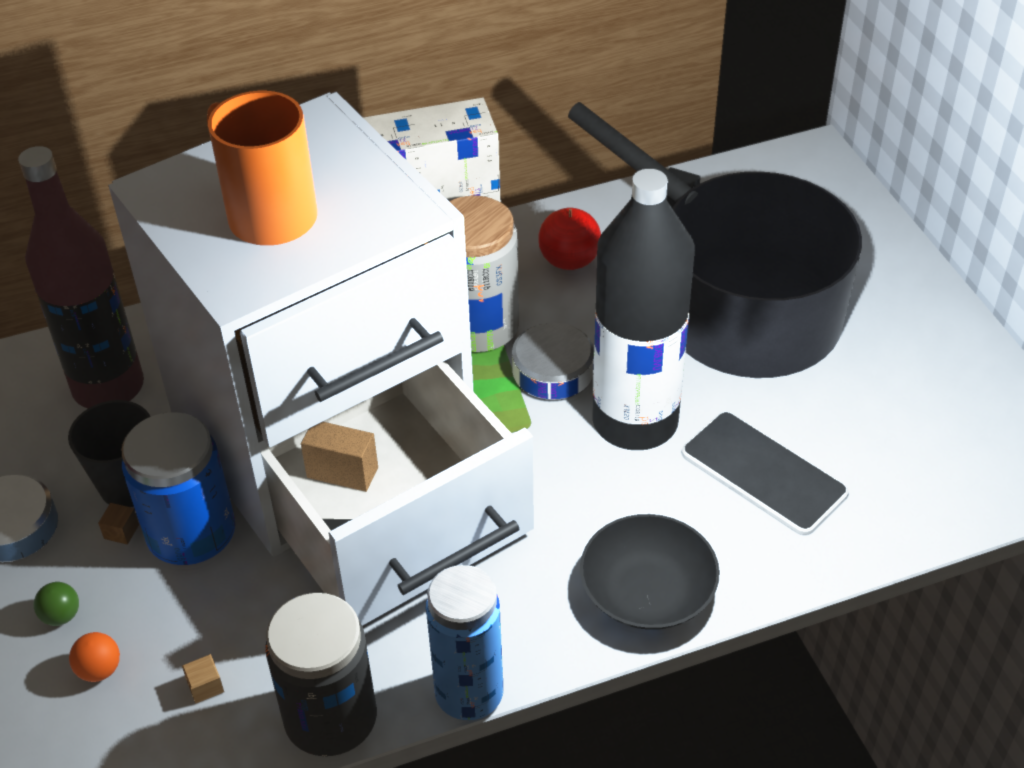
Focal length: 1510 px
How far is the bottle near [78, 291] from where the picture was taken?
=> That's 1.44 metres.
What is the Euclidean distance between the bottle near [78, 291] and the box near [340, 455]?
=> About 0.30 metres, straight-line.
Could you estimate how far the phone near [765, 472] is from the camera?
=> It's about 1.47 metres away.
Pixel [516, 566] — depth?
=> 1.41 metres.
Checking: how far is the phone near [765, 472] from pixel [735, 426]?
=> Somewhere around 0.06 metres.
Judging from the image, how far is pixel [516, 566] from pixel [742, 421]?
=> Straight line: 0.28 metres.
